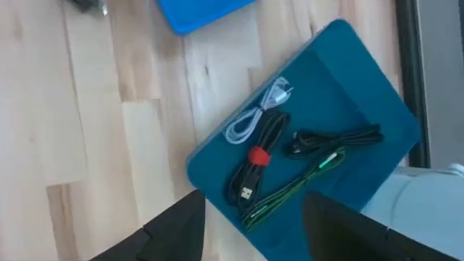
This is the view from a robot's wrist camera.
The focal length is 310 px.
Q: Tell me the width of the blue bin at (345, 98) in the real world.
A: ~25.8 cm
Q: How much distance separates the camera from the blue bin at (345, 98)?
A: ~42.8 cm
